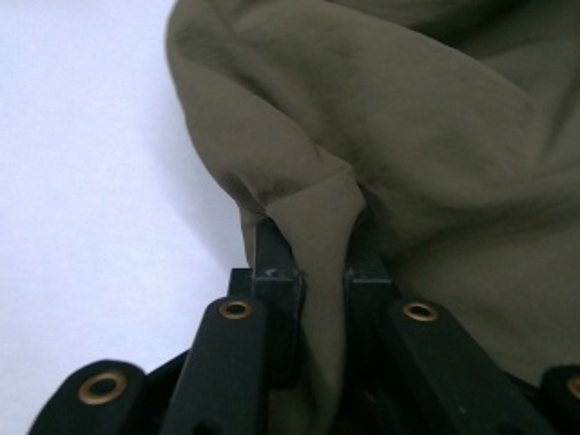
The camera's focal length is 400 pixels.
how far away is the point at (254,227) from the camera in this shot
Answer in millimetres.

100mm.

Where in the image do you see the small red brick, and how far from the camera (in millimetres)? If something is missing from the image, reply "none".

none

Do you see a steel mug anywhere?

No.

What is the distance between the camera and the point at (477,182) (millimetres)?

107mm.

